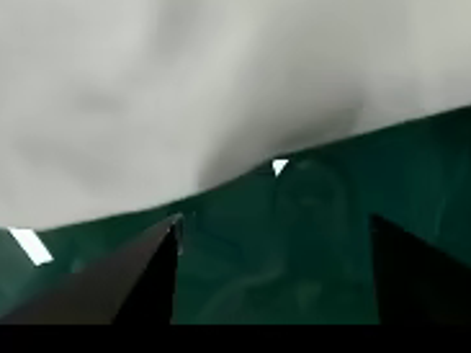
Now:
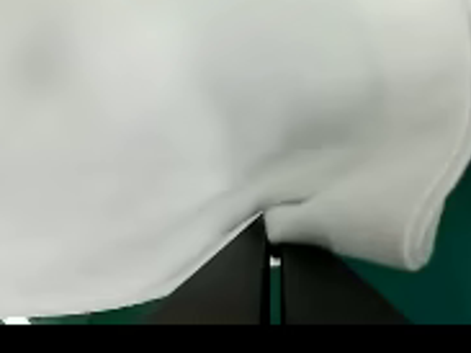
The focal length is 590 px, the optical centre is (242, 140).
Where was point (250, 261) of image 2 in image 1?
on the gripper
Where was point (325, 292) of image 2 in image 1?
on the gripper
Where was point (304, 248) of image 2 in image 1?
on the gripper
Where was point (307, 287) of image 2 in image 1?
on the gripper
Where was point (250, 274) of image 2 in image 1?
on the gripper
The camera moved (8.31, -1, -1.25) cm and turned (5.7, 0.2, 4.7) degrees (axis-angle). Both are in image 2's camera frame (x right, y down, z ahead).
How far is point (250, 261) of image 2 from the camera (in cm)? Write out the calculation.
Match in image 1: it moves with the camera, so can't triangulate
Depth ≈ 13.1 cm
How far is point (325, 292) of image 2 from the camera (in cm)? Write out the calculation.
Match in image 1: it moves with the camera, so can't triangulate
Depth ≈ 11.5 cm
